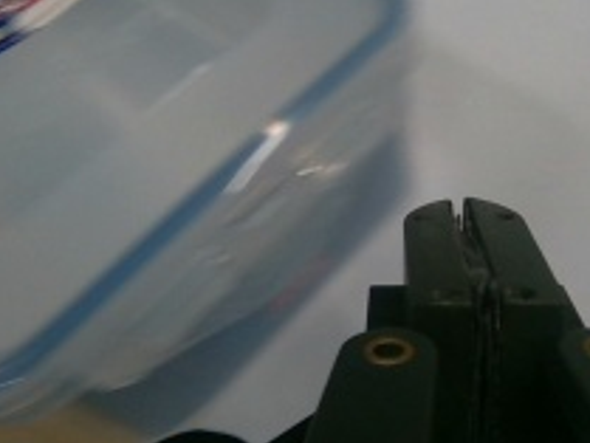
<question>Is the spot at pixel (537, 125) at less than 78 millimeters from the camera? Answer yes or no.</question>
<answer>No</answer>
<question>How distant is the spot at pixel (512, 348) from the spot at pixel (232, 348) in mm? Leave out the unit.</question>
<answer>108</answer>
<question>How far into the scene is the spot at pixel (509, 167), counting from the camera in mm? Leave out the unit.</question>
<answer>178</answer>
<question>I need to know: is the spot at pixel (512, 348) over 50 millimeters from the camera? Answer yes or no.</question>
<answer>Yes</answer>
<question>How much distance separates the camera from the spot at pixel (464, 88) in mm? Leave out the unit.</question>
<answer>198</answer>
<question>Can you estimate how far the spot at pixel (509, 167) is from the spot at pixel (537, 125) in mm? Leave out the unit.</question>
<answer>19</answer>
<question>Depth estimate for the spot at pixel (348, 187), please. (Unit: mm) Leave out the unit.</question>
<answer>190</answer>
